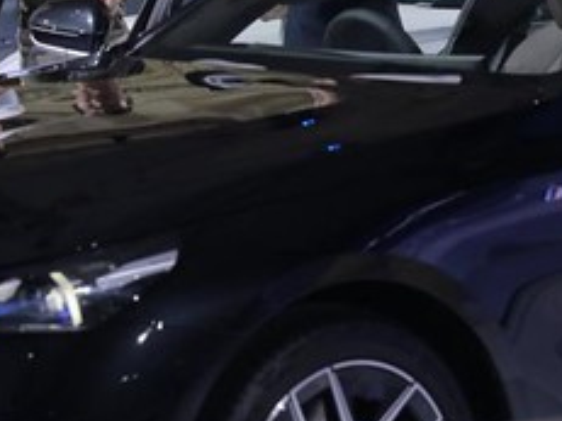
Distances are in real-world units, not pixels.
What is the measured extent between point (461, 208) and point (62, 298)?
0.69 metres

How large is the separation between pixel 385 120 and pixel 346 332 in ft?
1.38

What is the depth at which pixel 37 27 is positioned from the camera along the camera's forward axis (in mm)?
4973

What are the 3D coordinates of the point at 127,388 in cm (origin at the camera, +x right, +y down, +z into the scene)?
(-22, 26, 330)

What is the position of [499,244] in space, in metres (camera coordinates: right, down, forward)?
(0.35, 0.05, 3.64)

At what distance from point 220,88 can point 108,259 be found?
2.70 ft

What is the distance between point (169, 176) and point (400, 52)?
2.82ft

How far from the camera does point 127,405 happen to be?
330 cm

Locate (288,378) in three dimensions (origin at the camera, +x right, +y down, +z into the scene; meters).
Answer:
(0.01, 0.25, 3.45)

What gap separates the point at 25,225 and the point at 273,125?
520 mm

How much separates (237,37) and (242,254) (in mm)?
1235

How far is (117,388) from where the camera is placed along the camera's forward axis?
3.30 m

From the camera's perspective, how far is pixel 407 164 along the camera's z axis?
3.64 m

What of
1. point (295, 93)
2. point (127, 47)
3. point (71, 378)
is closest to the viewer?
point (71, 378)

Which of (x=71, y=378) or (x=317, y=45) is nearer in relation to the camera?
(x=71, y=378)

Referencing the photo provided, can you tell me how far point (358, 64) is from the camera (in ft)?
13.8

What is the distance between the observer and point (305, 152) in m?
3.62

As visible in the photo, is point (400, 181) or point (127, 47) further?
point (127, 47)

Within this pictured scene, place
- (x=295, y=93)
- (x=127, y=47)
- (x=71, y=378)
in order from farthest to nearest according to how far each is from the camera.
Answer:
1. (x=127, y=47)
2. (x=295, y=93)
3. (x=71, y=378)

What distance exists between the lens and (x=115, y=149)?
145 inches

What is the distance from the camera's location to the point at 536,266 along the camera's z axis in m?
3.67

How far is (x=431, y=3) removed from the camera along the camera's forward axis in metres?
4.35
